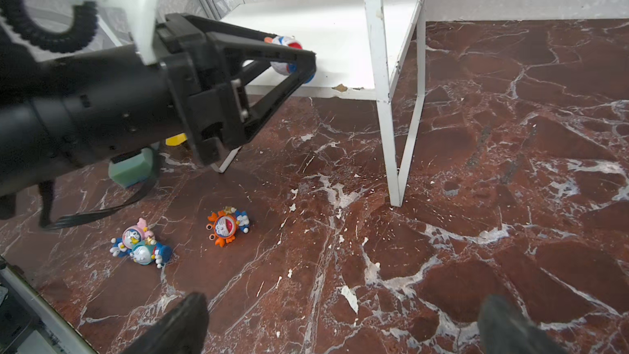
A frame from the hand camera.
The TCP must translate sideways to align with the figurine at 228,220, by 137 millimetres to the left.
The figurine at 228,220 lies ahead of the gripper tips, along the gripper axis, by 214 millimetres.
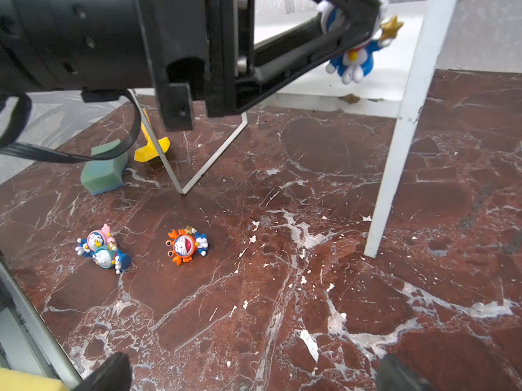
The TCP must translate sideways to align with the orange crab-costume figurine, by 72 millimetres to the left.
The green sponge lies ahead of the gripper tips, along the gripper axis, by 368 millimetres.
